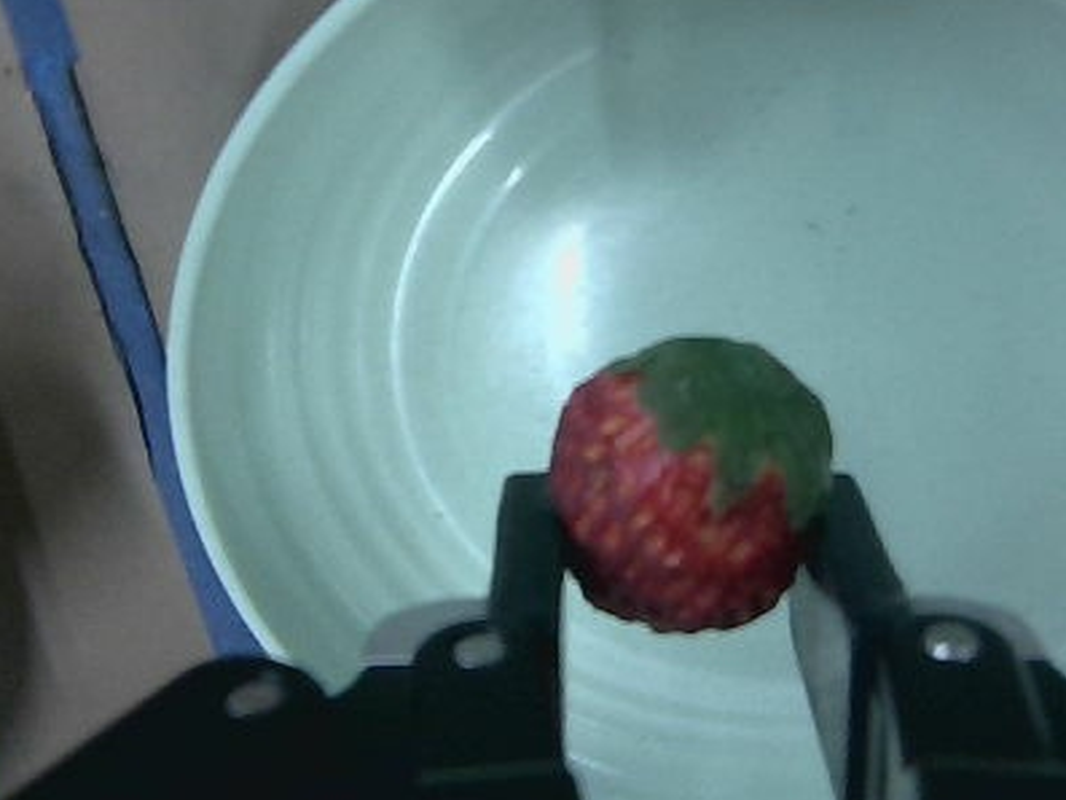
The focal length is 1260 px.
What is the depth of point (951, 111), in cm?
18.4
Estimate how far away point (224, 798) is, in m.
0.10
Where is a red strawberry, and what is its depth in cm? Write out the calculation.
Position in the image: (688, 471)
Edge pixels: (691, 339), (691, 629)
Span in the image = 629 - 339 = 290 px
True span ~ 3.2 cm
Depth = focal length * true span / span in the image = 1260 * 3.2 / 290 = 13.9 cm
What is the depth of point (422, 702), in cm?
10.3
